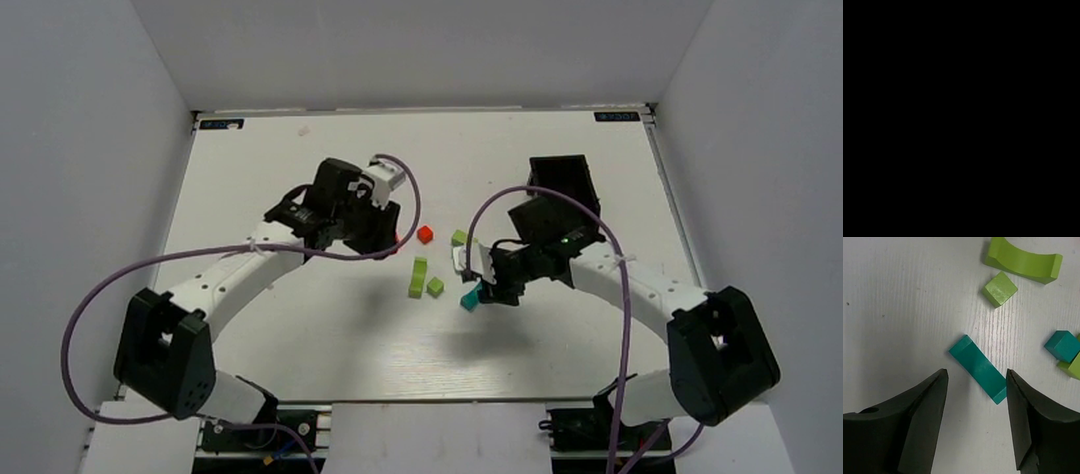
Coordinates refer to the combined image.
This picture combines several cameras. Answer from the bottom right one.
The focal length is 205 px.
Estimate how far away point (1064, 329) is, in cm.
24.1
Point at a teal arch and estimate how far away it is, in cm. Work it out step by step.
Position in the image: (977, 368)
Edges: (972, 377), (989, 361)
Apparent span = sqrt((989 - 972)^2 + (377 - 361)^2) = 23 px
True span: about 2.4 cm
Depth = focal length * true span / apparent span = 205 * 2.4 / 23 = 21.4 cm
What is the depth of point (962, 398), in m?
0.228
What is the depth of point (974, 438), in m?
0.235
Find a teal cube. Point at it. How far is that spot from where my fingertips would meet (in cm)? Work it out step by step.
Where the fingertips would meet: pixel (976, 374), depth: about 14.9 cm
Teal cube: pixel (1063, 345), depth: about 21.7 cm
Forward = object depth - fingertip depth = 21.7 - 14.9 = 6.8 cm
Right of the fingertips: about 9.0 cm
Down from the fingertips: about -2.3 cm
Total distance = sqrt(forward^2 + right^2 + down^2) = sqrt(6.8^2 + 9.0^2 + (-2.3)^2) = 11.5 cm
